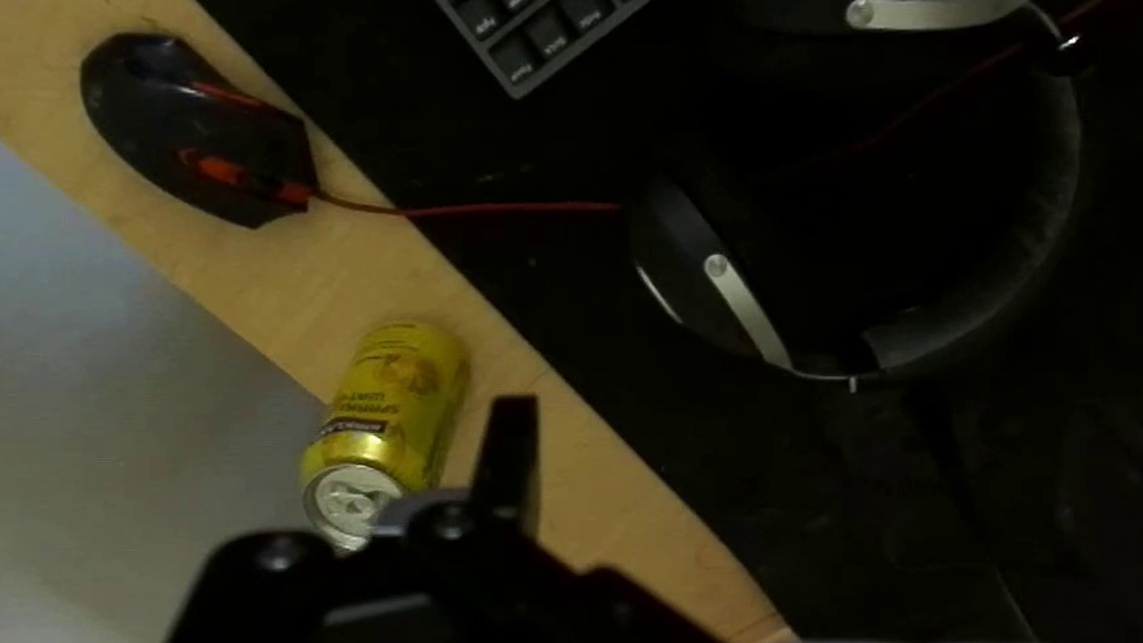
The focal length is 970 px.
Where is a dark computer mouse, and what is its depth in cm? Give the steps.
Pixel: (199, 136)
Edge pixels: (160, 186), (229, 84)
Apparent span = √((229 − 160)² + (186 − 84)²) = 123 px
Actual span ≈ 6.0 cm
Distance from the camera = focal length × actual span ÷ apparent span = 970 × 6.0 ÷ 123 = 47.3 cm
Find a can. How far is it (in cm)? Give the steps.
Pixel: (375, 453)
Edge pixels: (330, 406), (441, 464)
Apparent span = √((441 − 330)² + (464 − 406)²) = 125 px
Actual span ≈ 6.0 cm
Distance from the camera = focal length × actual span ÷ apparent span = 970 × 6.0 ÷ 125 = 46.6 cm
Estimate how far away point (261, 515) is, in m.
0.884
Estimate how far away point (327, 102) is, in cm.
47.3
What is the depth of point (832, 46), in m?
0.358
